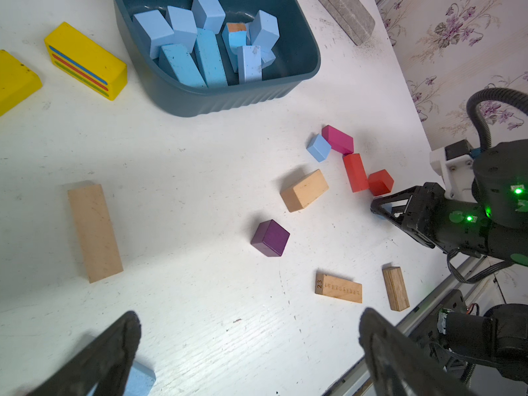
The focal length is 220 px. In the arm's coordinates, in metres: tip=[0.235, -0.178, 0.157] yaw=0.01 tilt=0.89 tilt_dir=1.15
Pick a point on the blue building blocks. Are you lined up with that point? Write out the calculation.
Blue building blocks: at (208, 66)
Spot straight below the gripper: (182, 293)
Gap right in the image ≈ 0.002 m
Gap up in the image ≈ 0.247 m
Image right, in the arm's axes = (cos(yaw), sin(yaw)) = (cos(0.01), sin(0.01)) = (1.000, 0.010)
Image up, in the arm's axes = (-sin(yaw), cos(yaw)) = (-0.010, 1.000)
Move = gap right × image right + gap up × image up = 0.002 × (1.000, 0.010) + 0.247 × (-0.010, 1.000) = (0.000, 0.247) m
Target = tip + move = (0.235, -0.178) + (0.000, 0.247) = (0.235, 0.069) m
Distance to move = √(0.000² + 0.247²) = 0.247 m
Lined up (within 0.02 m)? 0.247 ≥ 0.02, so no
